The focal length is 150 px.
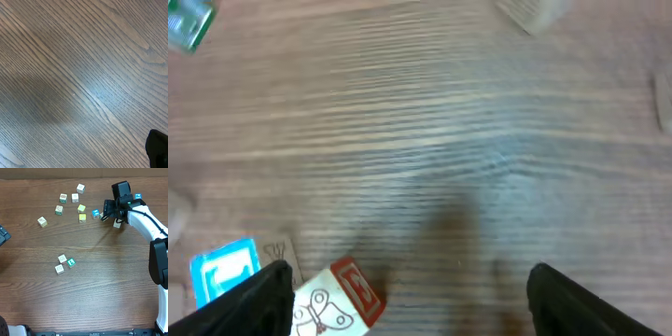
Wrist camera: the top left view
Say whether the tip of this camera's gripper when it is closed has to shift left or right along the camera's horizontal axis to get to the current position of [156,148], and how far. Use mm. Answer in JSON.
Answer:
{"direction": "right", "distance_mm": 52}

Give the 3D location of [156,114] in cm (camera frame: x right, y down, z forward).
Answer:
(12.2, 5.1, 27.3)

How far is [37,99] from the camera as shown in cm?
23.5

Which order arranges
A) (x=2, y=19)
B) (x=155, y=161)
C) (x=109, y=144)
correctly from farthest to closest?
(x=109, y=144)
(x=2, y=19)
(x=155, y=161)

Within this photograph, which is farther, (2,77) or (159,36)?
(159,36)

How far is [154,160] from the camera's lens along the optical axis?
90 mm

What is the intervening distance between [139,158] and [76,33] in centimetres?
23.4

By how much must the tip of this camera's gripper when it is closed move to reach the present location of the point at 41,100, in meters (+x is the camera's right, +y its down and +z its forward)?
(-0.056, -0.007, 0.142)

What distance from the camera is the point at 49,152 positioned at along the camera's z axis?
0.24m

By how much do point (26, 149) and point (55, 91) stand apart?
0.11 m

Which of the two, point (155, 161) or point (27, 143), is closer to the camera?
point (155, 161)

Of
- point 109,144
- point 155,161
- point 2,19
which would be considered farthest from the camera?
point 109,144

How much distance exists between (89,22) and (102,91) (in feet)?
0.38

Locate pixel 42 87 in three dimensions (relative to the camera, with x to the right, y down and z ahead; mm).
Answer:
(-66, 5, 237)

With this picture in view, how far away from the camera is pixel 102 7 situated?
252 millimetres

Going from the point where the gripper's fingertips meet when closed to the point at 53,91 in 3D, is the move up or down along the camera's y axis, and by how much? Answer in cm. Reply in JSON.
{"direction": "up", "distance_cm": 2.2}

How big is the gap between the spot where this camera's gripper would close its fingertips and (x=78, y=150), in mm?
173

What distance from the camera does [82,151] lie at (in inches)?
9.87

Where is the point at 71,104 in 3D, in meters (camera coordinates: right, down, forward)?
(-0.021, 0.034, 0.245)

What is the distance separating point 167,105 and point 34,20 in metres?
0.26

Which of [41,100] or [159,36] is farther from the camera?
[159,36]

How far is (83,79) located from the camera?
24.8 centimetres

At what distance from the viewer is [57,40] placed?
0.24 m

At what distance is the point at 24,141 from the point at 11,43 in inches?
6.25

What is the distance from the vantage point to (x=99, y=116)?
254mm

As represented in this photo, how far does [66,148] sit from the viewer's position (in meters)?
0.25

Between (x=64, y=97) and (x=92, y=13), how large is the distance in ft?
0.47
